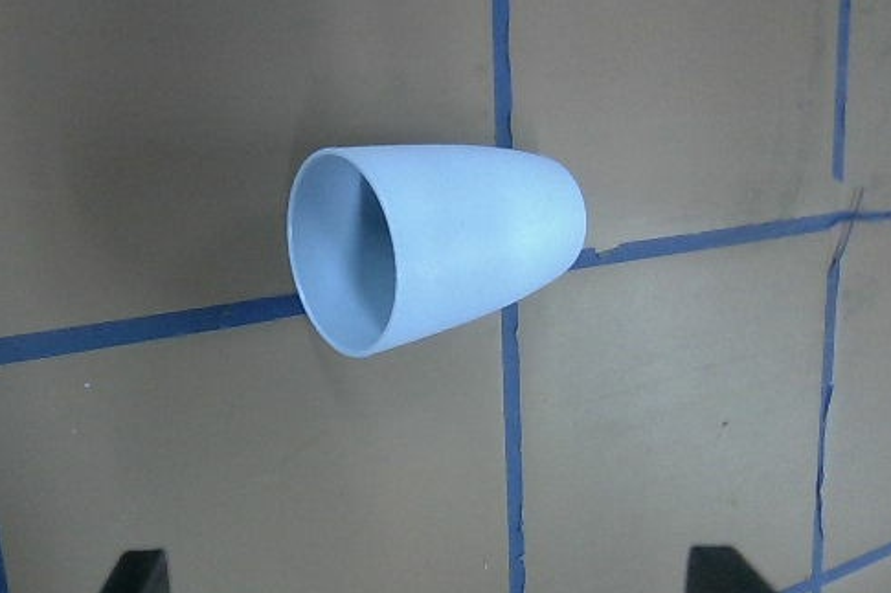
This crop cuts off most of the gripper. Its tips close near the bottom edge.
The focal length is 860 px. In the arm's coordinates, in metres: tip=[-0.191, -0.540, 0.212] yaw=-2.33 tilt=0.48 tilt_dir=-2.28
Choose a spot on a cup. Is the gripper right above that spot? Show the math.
Cup: at (416, 243)
Going straight down, the gripper lands at: (166, 376)
Error right in the picture: about 0.071 m
Error up in the picture: about 0.053 m
Picture right, in the arm's axes = (cos(yaw), sin(yaw)) = (cos(-2.33), sin(-2.33)) = (-0.688, -0.725)
Picture up, in the arm's axes = (-sin(yaw), cos(yaw)) = (0.725, -0.688)
Move = error right * picture right + error up * picture up = 0.071 * (-0.688, -0.725) + 0.053 * (0.725, -0.688) = (-0.010, -0.088) m
New position = tip + move = (-0.191, -0.540) + (-0.010, -0.088) = (-0.201, -0.628) m
Length of the move = sqrt((-0.010)^2 + (-0.088)^2) = 0.089 m
Lined up (within 0.02 m)? 0.089 >= 0.02, so no
